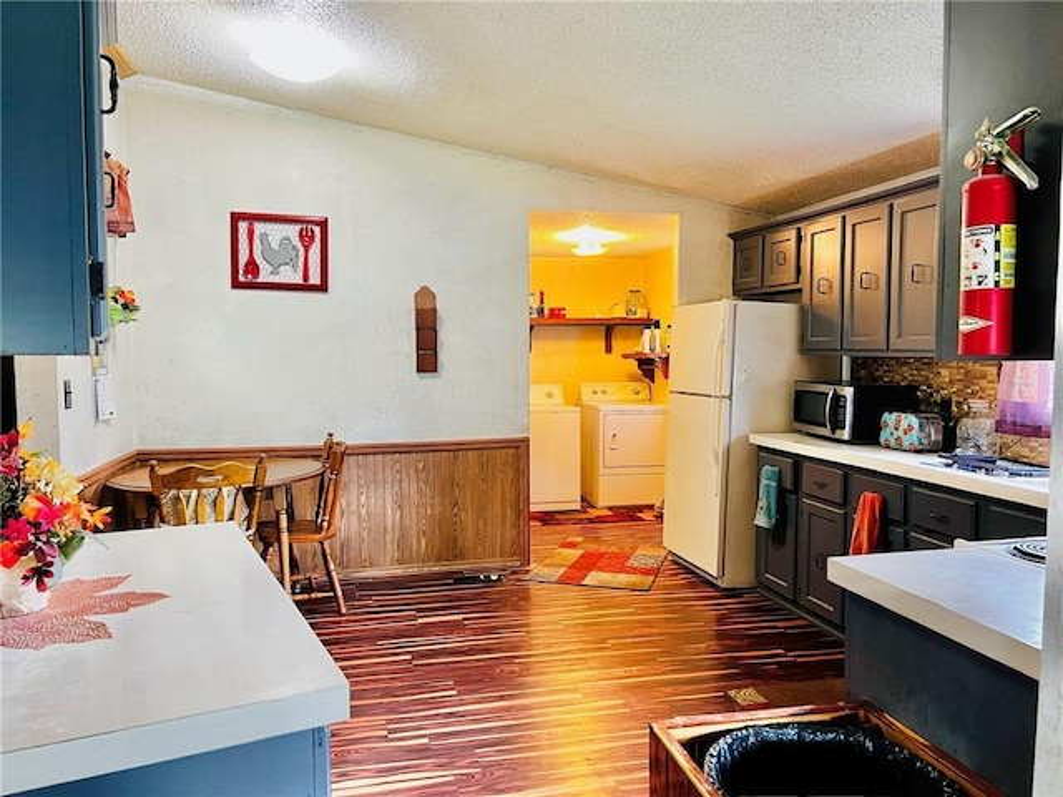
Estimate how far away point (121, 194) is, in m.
2.744
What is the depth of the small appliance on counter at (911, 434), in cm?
338.7
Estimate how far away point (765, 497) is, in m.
3.830
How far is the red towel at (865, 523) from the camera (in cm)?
310.9
